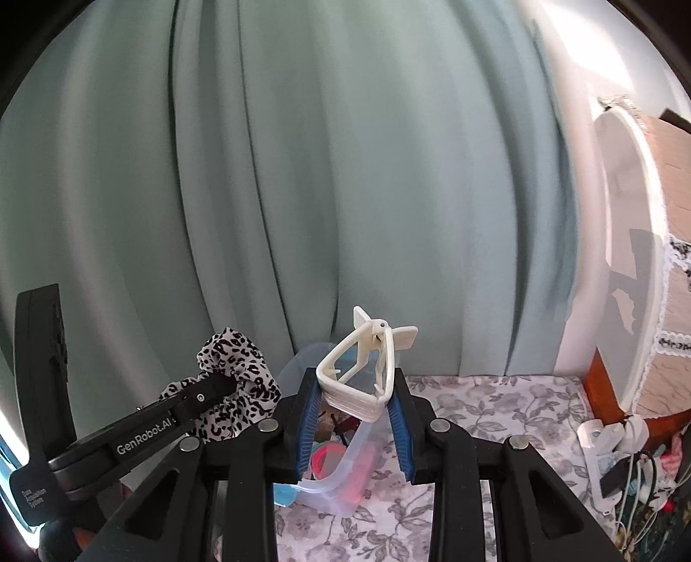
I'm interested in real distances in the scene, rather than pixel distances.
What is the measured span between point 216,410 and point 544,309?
52.6 centimetres

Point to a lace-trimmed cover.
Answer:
(678,187)

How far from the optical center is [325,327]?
0.58 meters

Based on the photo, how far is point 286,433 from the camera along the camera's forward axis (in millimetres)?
75

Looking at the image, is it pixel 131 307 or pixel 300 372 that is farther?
pixel 300 372

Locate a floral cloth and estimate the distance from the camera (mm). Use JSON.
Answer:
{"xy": [496, 402], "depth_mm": 469}

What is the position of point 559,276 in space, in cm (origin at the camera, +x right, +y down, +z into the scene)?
(38.3, -4.8, 37.1)

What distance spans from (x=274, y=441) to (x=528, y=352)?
56.5 centimetres

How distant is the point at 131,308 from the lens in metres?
0.29

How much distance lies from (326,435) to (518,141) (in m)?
0.60

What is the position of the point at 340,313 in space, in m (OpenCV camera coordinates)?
(-0.018, 0.021, 0.562)

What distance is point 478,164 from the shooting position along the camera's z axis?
33.3 cm

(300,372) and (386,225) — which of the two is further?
(300,372)

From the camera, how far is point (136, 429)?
91mm

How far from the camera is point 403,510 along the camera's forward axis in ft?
1.05

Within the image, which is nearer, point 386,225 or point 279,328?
point 386,225

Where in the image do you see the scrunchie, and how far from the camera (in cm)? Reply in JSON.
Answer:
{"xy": [258, 394], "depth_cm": 19.5}

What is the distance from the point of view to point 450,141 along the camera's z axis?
1.108 feet

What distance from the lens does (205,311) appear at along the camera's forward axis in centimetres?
44.3

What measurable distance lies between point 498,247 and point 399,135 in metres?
0.24
